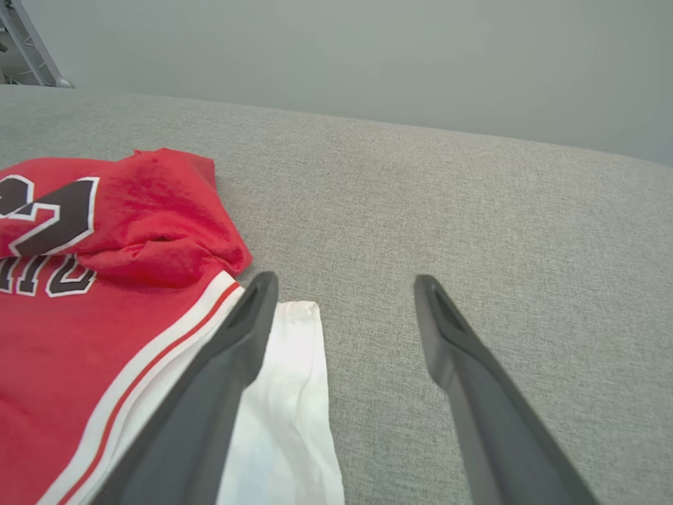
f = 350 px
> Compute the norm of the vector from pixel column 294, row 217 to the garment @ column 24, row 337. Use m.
0.172 metres
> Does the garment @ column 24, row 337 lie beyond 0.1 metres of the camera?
Yep
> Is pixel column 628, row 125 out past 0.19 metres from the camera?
Yep
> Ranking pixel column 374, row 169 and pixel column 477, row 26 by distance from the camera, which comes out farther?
Pixel column 477, row 26
